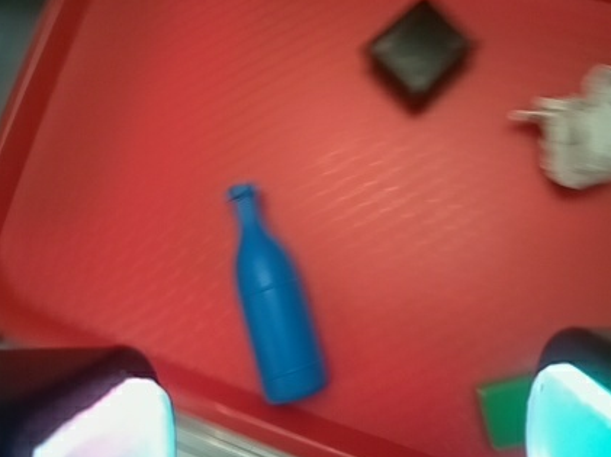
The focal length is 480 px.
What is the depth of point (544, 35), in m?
0.273
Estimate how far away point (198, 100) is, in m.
0.290
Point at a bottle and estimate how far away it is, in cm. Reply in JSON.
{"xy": [290, 364], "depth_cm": 23.3}
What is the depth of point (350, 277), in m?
0.263
